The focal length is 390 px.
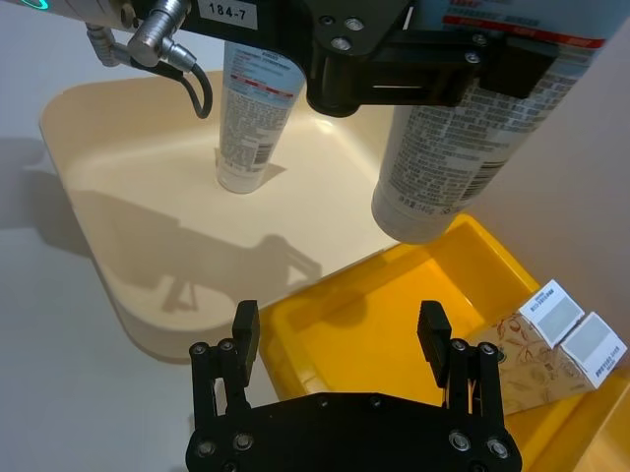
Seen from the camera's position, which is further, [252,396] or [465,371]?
[252,396]

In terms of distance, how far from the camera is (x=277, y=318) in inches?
10.17

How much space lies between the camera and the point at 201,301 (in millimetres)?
330

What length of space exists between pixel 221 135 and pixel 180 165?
7.2 centimetres

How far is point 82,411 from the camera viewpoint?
0.260 m

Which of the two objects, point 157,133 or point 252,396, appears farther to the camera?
point 157,133

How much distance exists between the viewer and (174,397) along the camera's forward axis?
0.279 m

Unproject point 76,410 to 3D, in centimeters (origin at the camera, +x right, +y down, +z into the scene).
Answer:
(-16.3, 11.9, 26.0)

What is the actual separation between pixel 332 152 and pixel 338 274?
0.793ft

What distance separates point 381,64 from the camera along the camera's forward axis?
101 millimetres

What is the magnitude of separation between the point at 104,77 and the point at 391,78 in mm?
442

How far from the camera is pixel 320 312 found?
1.046 ft

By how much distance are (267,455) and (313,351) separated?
0.740 feet

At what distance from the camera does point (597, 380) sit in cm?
27.1

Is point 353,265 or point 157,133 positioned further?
point 157,133

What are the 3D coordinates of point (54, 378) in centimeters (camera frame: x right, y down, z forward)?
(-18.3, 9.9, 26.7)

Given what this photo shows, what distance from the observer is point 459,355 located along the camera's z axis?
0.141 metres
